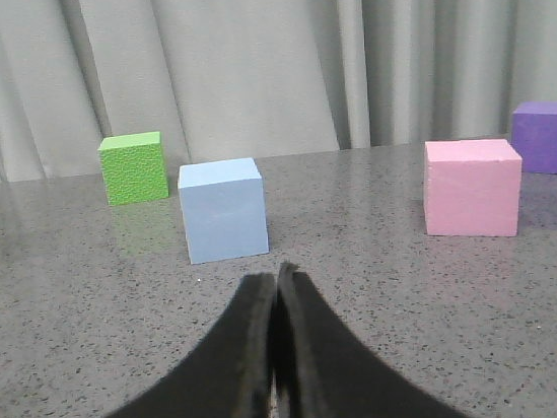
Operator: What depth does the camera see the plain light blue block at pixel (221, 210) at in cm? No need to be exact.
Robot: 36 centimeters
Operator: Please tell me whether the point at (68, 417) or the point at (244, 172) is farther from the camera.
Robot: the point at (244, 172)
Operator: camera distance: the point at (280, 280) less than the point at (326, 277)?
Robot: yes
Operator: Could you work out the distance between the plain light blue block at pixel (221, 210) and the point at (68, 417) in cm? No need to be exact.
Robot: 17 centimeters
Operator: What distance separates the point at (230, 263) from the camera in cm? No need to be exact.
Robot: 37 centimeters
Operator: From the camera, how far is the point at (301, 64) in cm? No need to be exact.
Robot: 61 centimeters
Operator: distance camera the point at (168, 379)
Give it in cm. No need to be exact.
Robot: 7 centimeters
